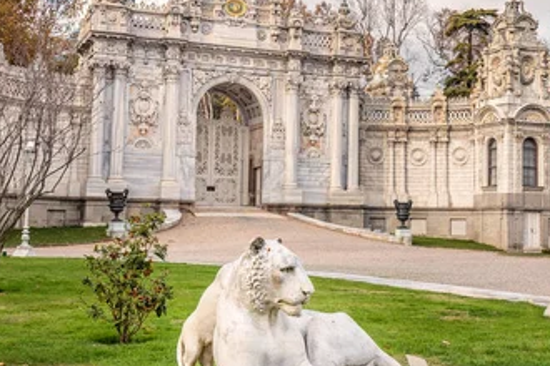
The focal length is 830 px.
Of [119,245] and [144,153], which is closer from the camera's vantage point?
[119,245]

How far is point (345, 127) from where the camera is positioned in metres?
35.5

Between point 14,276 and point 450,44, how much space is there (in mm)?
35906

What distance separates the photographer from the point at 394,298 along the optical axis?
13.1 m

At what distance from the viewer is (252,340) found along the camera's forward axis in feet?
16.8

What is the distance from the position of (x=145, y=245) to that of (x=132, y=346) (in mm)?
1139

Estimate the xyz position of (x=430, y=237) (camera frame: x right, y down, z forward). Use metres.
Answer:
(6.62, 2.29, 35.22)

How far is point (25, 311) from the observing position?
35.9 ft

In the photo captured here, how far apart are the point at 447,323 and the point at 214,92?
28421 millimetres

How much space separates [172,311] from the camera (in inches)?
440

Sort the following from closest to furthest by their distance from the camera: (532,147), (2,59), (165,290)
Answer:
(165,290), (2,59), (532,147)

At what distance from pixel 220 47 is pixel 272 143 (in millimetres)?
4546

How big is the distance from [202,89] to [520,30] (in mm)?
13419

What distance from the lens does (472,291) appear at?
575 inches

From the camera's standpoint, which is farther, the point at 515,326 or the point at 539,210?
the point at 539,210

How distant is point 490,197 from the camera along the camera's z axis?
111ft

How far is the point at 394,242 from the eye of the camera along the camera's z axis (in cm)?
2936

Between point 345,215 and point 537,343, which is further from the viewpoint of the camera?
point 345,215

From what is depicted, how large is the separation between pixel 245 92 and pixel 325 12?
1331 centimetres

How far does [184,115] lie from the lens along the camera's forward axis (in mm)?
33378

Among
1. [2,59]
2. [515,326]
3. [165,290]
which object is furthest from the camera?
[2,59]

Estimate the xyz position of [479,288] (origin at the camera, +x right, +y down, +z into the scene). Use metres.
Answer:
(3.81, 1.97, 15.50)

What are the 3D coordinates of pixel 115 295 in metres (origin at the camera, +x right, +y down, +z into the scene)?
(-1.66, 1.17, 8.75)
